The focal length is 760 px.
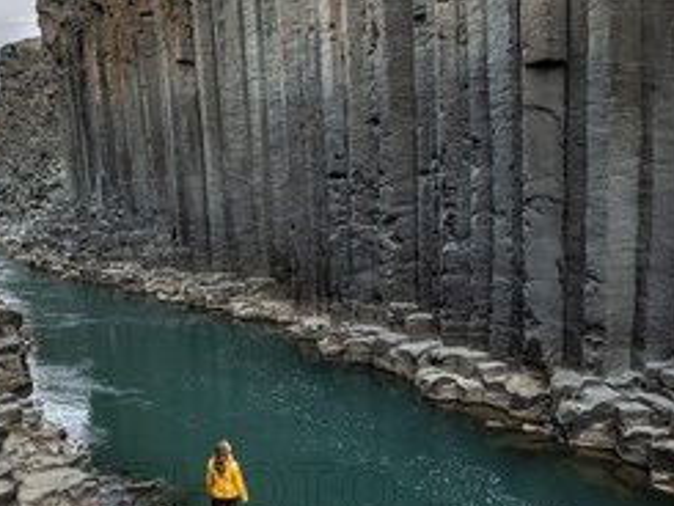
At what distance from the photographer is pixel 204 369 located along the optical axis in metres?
21.4

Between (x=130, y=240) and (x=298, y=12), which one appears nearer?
(x=298, y=12)

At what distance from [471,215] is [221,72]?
58.4 ft

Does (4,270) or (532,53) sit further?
(4,270)

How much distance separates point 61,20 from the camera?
5481 cm

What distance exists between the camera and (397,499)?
38.9 ft

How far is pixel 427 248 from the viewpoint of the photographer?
1969 cm

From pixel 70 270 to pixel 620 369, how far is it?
37.6 meters

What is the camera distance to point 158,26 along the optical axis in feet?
125

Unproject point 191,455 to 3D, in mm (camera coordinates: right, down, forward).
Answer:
(-2709, 3848, 14401)

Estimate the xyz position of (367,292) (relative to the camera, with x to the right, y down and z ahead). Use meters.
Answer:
(0.95, 1.19, 21.96)

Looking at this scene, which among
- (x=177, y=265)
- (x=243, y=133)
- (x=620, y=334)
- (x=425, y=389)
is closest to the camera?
(x=620, y=334)

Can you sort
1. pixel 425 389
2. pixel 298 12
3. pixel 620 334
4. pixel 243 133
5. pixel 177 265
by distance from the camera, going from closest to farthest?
pixel 620 334 < pixel 425 389 < pixel 298 12 < pixel 243 133 < pixel 177 265

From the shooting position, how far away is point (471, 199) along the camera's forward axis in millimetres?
17199

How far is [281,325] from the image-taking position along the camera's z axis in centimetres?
2597

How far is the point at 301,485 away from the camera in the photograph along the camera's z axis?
495 inches

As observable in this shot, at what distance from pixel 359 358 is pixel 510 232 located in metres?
6.25

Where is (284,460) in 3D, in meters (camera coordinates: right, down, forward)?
(-0.92, 3.85, 13.92)

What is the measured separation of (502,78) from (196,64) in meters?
21.1

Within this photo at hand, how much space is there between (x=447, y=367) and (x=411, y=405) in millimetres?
1243

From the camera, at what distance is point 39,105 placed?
2902 inches

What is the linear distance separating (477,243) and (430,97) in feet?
13.7

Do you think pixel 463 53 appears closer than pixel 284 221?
Yes
